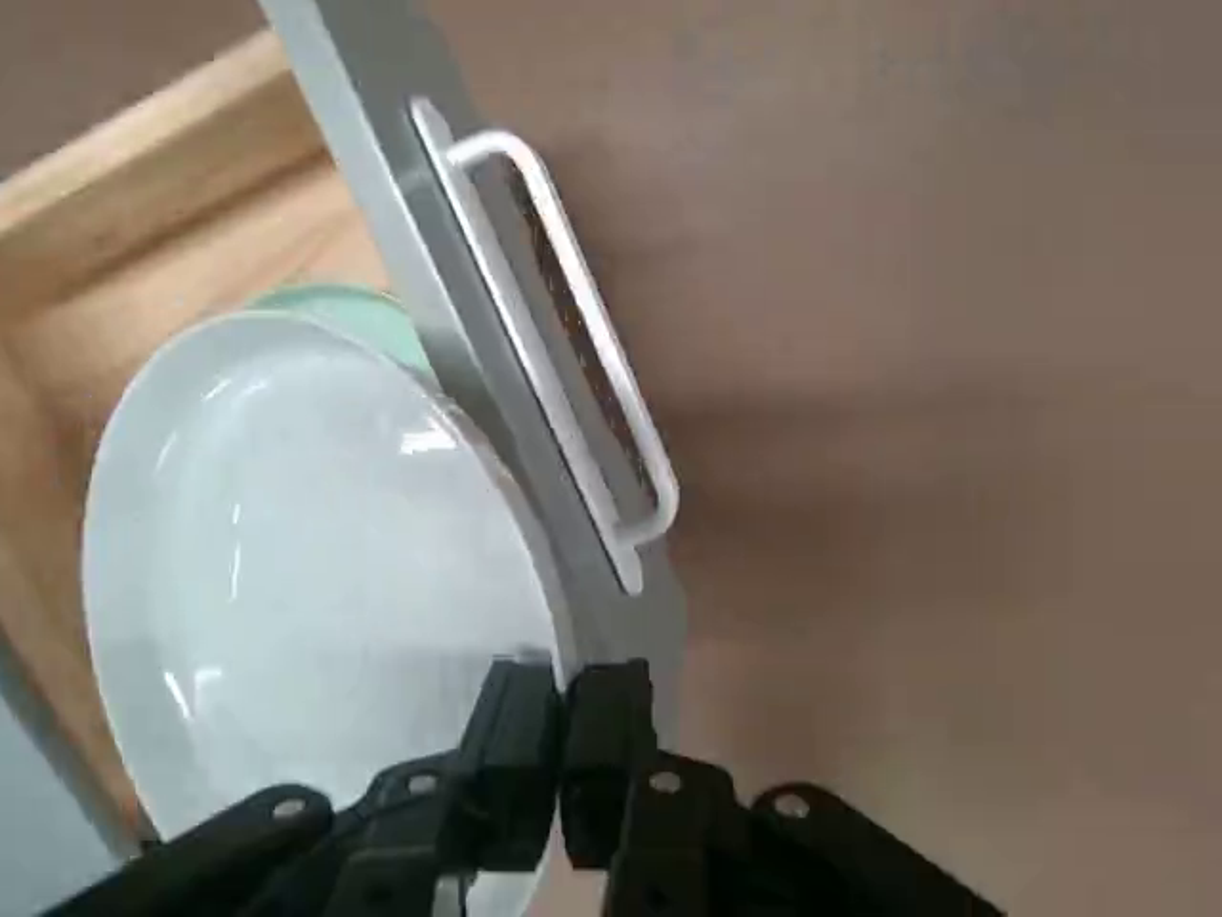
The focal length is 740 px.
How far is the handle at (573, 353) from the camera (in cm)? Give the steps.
Real size ≈ 16.5 cm
Endpoints: (476, 134), (655, 538)
Size in the image = √((655 − 476)² + (538 − 134)²) = 442 px
Distance from the camera = focal length × real size ÷ size in the image = 740 × 16.5 ÷ 442 = 27.6 cm
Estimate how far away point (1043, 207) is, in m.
0.470
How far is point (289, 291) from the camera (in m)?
0.378
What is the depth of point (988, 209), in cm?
47.5
